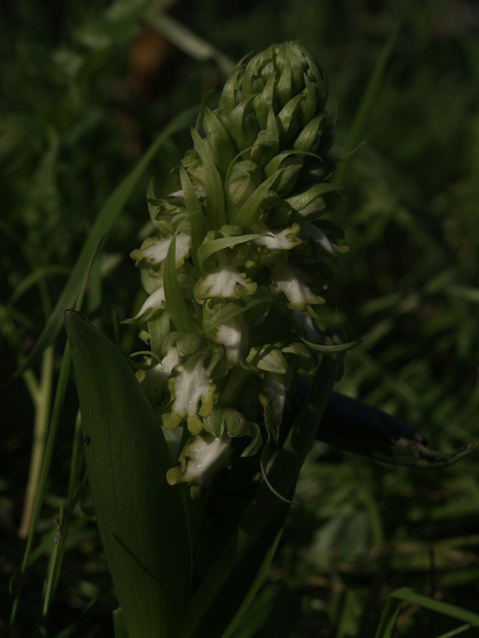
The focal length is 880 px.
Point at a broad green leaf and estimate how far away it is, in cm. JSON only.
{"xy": [97, 238], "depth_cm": 29.1}
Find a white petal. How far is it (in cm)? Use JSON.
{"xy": [293, 286], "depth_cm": 22.4}
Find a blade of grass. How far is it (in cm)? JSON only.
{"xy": [45, 473], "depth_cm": 24.1}
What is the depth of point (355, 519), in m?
0.373
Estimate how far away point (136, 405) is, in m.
0.219
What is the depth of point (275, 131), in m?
0.222
